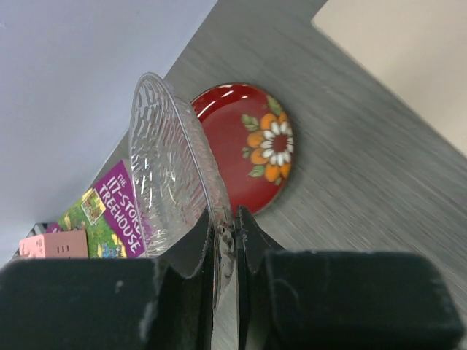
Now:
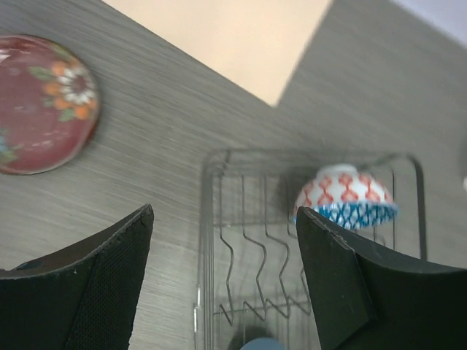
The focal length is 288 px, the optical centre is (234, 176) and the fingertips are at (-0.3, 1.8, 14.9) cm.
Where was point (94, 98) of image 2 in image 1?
[288, 162]
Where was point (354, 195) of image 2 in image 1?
out of view
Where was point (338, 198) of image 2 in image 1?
out of view
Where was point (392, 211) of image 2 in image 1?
out of view
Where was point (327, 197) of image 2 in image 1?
out of view
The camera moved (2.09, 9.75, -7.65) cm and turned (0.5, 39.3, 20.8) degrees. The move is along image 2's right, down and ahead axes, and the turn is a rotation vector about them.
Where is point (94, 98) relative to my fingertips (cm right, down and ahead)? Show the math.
Same point in image 1: (288, 162)
Lens distortion: small
Corrected for the turn = (288, 162) rotated by (-0.5, -39.3, -20.8) degrees = (72, 182)
Shift in y = 182 - 98 = 84 px
Pixels from centre = 182 - 176 = 6 px
Depth = (focal length * move down - pixels from centre * move ahead) / shift = (288 * 9.75 - 6 * (-7.65)) / 84 = (2808 - (-45.9)) / 84 = 2853.9 / 84 = 34.0 cm
Right of the camera: about -16.7 cm
Down from the camera: about -9.3 cm
From the fingertips = (right, down, depth) - fingertips = (-16.7, -9.3, 34.0) - (-0.3, 1.8, 14.9) = (-16.4, -11.1, 19.1) cm
If I closed now, would that point be between the fingertips? no
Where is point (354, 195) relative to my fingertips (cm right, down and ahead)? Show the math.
Same point in image 1: out of view, so can't triangulate
Estimated depth: about 28.2 cm
Right of the camera: about 11.9 cm
Down from the camera: about 1.9 cm
From the fingertips = (right, down, depth) - fingertips = (11.9, 1.9, 28.2) - (-0.3, 1.8, 14.9) = (12.2, 0.1, 13.3) cm
If I closed now, would that point be between the fingertips? no
